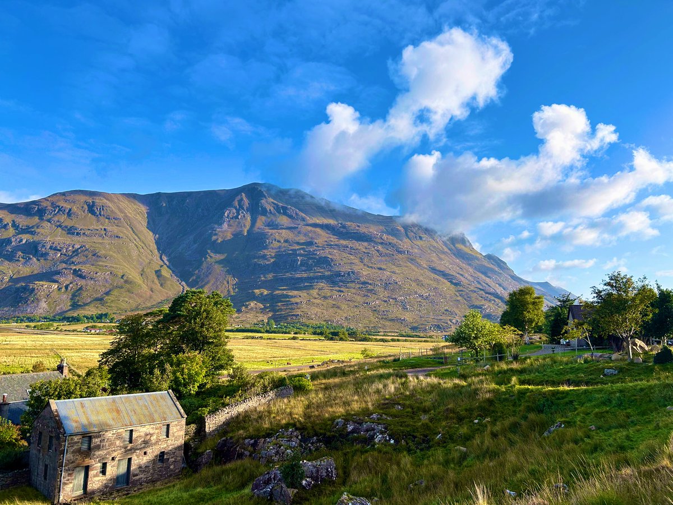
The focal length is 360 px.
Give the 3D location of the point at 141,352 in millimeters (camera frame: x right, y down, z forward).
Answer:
(-26942, 13762, 49406)

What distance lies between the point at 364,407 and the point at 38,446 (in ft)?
98.6

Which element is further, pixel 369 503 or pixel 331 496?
pixel 331 496

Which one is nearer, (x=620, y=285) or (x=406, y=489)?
(x=406, y=489)

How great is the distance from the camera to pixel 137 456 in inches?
1297

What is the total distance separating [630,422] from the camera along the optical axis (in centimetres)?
1725

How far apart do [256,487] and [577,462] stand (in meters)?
17.6

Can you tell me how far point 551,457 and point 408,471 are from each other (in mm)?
7984

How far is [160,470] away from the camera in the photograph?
3394 cm

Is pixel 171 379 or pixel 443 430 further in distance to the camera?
pixel 171 379

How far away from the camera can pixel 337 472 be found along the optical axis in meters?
22.6

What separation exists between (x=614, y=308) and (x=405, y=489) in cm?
3004

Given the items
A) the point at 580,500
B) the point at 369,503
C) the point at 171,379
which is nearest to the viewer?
the point at 580,500

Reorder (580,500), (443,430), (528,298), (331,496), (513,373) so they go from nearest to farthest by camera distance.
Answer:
(580,500)
(331,496)
(443,430)
(513,373)
(528,298)

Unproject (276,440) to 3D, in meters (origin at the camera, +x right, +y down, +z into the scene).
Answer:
(-4.90, 15.40, 29.34)

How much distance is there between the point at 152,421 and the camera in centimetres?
3419

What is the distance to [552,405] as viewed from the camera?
74.6 ft

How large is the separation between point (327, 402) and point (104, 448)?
19917 millimetres

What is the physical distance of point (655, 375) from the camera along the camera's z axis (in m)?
26.2

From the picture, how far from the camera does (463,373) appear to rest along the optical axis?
38219mm

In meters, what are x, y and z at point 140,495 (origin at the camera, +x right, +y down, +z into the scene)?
(-16.44, 20.35, 29.98)

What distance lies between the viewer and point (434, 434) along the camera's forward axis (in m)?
24.7

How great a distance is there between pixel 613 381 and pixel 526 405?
8242mm
